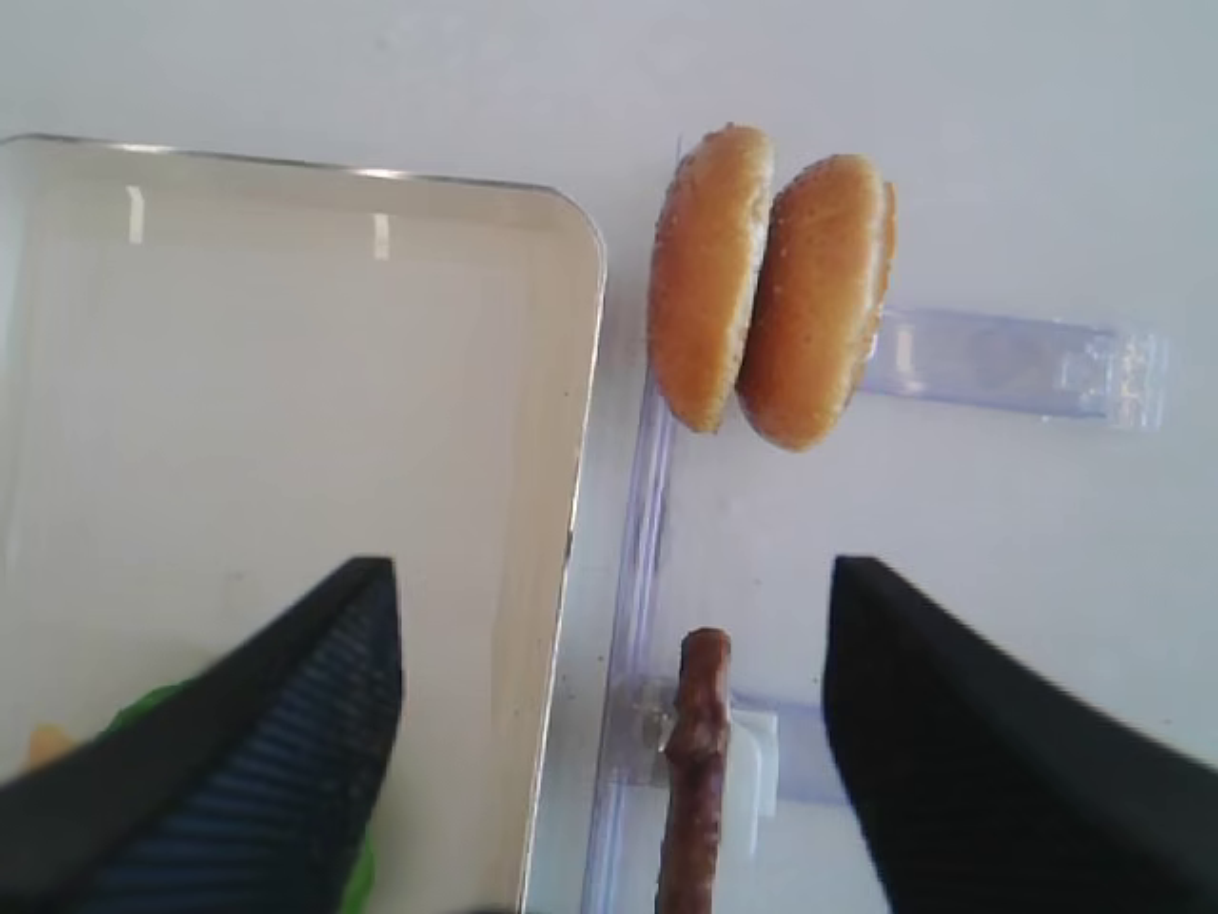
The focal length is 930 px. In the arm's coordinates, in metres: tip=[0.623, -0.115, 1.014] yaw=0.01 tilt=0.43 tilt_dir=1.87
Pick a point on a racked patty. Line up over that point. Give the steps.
Racked patty: pixel (695, 781)
Spot straight below the gripper: (686, 513)
Gap right in the image ≈ 0.007 m
Gap up in the image ≈ -0.066 m
Image right, in the arm's axes = (cos(yaw), sin(yaw)) = (cos(0.01), sin(0.01)) = (1.000, 0.010)
Image up, in the arm's axes = (-sin(yaw), cos(yaw)) = (-0.010, 1.000)
Move = gap right × image right + gap up × image up = 0.007 × (1.000, 0.010) + (-0.066) × (-0.010, 1.000) = (0.008, -0.066) m
Goal = tip + move = (0.623, -0.115) + (0.008, -0.066) = (0.631, -0.181) m
Length of the move = √(0.008² + (-0.066)²) = 0.066 m
Lined up before the move (within 0.02 m)? 0.066 ≥ 0.02, so no
